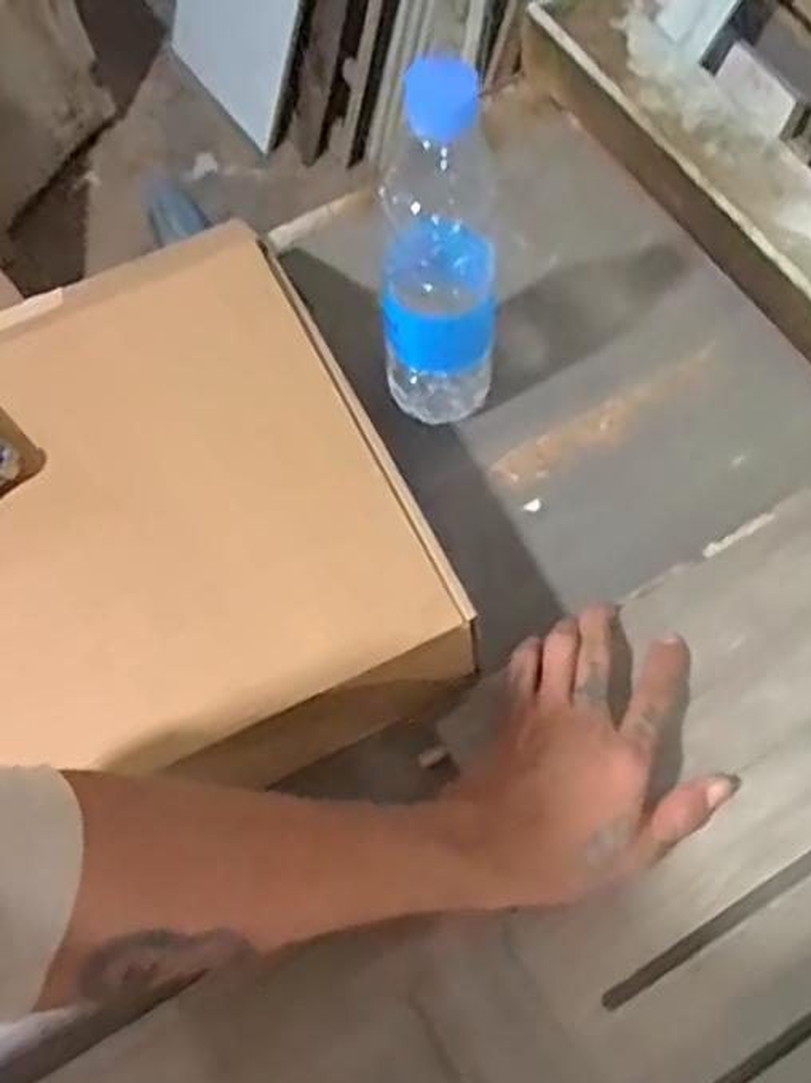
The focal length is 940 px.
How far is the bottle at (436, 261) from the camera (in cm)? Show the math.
Opposite edges: (439, 52), (436, 424)
Physical size ≈ 19.6 cm
Size in the image = √((439 - 436)² + (424 - 52)²) = 372 px
Distance from the camera = focal length · physical size / size in the image = 940 · 19.6 / 372 = 49.5 cm
